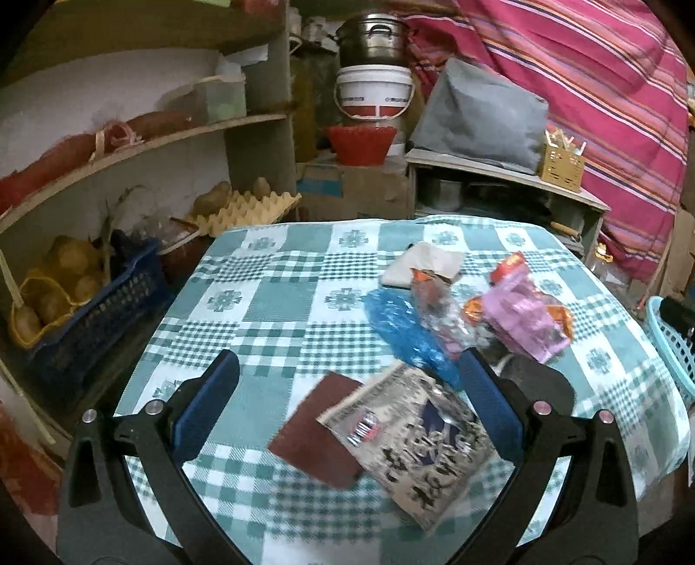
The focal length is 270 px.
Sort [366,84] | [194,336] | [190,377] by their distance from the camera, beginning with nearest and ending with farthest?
[190,377], [194,336], [366,84]

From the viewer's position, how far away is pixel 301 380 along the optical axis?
0.230 metres

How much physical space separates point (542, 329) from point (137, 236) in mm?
662

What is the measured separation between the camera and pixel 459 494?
0.128m

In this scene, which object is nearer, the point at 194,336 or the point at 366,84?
the point at 194,336

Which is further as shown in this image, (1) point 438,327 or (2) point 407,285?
(2) point 407,285

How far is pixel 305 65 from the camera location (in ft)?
2.441

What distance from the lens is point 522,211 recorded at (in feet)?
2.609

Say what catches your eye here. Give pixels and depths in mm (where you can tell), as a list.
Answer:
- striped curtain (586,87)
- printed silver packet (412,439): 153 mm
- low shelf (499,182)
- green checked cloth (269,304): 318 mm
- white paper (425,265)
- brown card (317,434): 162 mm

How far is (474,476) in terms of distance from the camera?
5.65 inches

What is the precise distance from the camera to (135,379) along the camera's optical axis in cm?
20.9

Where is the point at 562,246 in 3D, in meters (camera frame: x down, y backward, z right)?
(-0.065, -0.432, 0.457)

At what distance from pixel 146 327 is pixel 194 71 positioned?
2.326 feet

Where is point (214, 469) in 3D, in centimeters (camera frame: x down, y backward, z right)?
(15.1, -15.1, -10.4)

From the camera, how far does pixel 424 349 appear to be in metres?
0.215

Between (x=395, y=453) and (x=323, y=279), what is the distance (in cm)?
24.9

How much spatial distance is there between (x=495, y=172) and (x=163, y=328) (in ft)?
2.921

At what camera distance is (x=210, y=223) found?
647 mm
